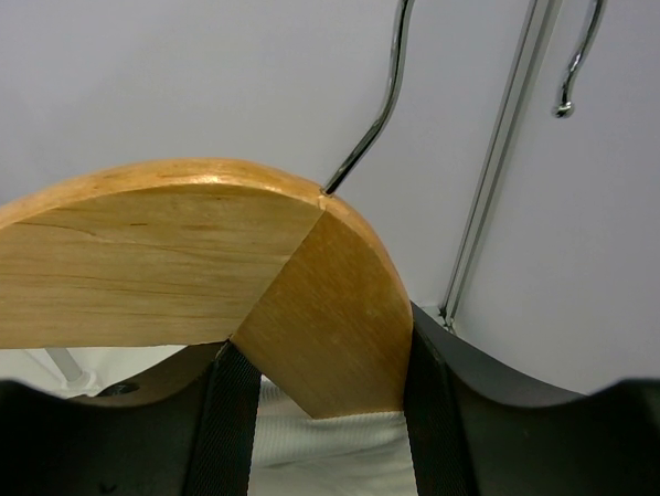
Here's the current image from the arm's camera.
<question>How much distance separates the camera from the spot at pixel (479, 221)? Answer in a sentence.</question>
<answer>Along the camera's viewing axis, the spot at pixel (479, 221) is 30.9 in out.</answer>
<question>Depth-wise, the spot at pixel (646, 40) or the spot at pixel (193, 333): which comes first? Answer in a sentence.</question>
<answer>Looking at the spot at pixel (646, 40) and the spot at pixel (193, 333), what sits nearer the lens is the spot at pixel (193, 333).</answer>
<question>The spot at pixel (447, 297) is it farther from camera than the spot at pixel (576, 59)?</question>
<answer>Yes</answer>
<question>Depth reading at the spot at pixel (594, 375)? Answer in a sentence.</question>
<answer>The spot at pixel (594, 375) is at a depth of 21.5 in.</answer>
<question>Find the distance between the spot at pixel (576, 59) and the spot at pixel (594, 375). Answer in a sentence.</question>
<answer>Going straight from the spot at pixel (576, 59) to the spot at pixel (594, 375) covers 15.9 in.</answer>
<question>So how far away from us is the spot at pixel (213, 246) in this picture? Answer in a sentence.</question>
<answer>The scene depth at the spot at pixel (213, 246) is 3.3 in.</answer>
